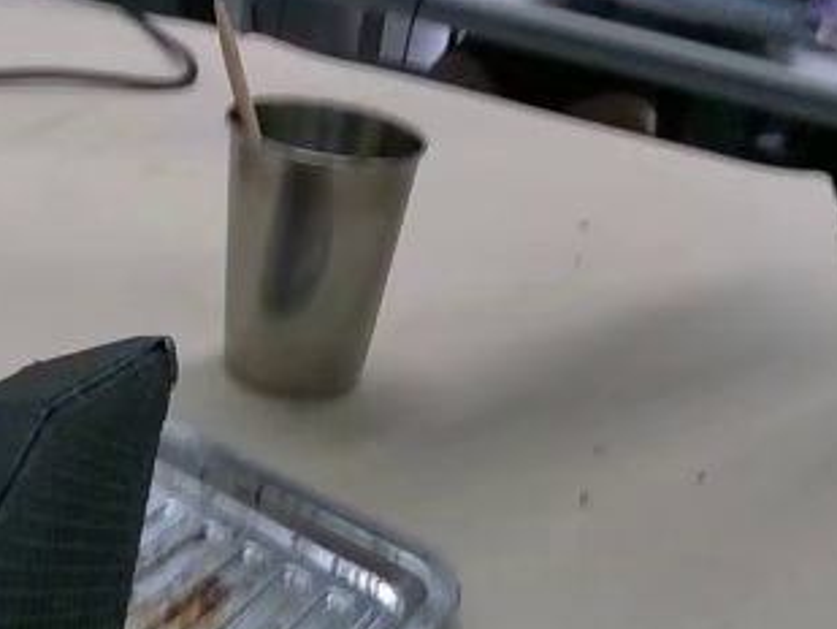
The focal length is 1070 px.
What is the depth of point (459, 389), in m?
0.376
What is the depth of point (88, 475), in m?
0.081
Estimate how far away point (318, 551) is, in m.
0.274
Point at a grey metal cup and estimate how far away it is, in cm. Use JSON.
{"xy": [320, 188], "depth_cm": 32.3}
